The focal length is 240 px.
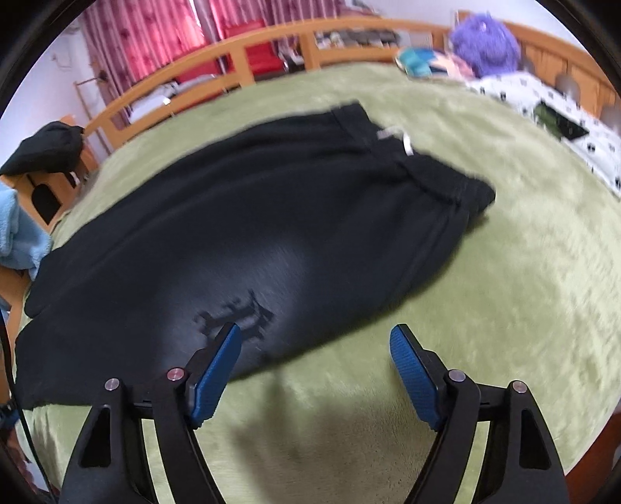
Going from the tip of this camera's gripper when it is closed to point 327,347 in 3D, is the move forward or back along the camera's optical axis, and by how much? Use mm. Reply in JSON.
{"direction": "forward", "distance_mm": 29}

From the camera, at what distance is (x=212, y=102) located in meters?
0.69

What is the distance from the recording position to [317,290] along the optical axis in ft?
0.57

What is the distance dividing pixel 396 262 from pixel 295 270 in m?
0.08

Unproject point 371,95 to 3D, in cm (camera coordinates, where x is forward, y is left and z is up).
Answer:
(47.6, -14.0, 41.9)

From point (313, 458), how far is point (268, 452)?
30 mm

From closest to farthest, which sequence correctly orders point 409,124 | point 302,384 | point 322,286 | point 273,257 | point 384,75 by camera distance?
point 302,384, point 322,286, point 273,257, point 409,124, point 384,75

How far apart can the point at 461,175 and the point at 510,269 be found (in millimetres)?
106

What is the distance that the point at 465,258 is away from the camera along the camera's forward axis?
0.18m

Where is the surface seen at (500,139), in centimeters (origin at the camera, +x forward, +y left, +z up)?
(30.0, -34.6, 23.2)

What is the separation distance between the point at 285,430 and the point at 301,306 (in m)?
0.09

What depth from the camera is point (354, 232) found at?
0.648 feet

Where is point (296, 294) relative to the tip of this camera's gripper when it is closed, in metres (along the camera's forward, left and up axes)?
(0.046, 0.015, 0.013)

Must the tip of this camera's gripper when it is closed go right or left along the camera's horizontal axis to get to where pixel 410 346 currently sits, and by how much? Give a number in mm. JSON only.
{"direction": "right", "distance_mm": 40}

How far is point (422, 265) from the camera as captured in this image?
16.5 cm

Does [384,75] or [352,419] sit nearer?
[352,419]

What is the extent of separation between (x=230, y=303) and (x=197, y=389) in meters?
0.12

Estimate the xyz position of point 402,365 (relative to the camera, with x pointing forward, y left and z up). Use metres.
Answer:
(0.098, -0.040, -0.047)

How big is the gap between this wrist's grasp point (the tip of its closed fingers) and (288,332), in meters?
0.04

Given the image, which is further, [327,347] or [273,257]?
[273,257]

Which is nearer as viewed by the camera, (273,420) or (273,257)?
(273,420)

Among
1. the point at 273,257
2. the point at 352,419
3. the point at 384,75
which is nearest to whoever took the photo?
the point at 352,419

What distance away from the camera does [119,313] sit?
19.6 cm

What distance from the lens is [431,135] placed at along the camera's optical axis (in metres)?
0.32

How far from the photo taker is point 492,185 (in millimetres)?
230

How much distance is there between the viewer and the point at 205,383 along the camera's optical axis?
2.73 inches

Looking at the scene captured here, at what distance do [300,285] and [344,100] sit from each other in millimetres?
502
